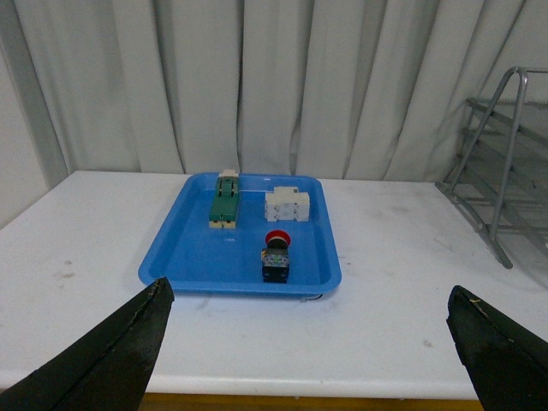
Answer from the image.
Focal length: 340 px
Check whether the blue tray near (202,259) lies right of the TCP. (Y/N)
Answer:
N
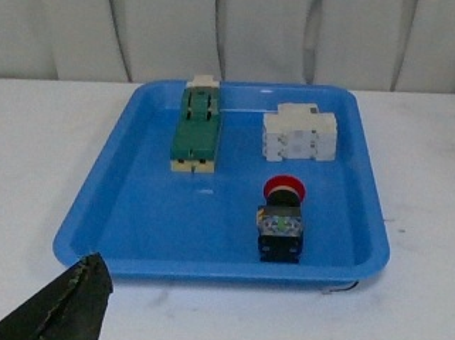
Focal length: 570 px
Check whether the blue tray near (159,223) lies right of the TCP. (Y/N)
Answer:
N
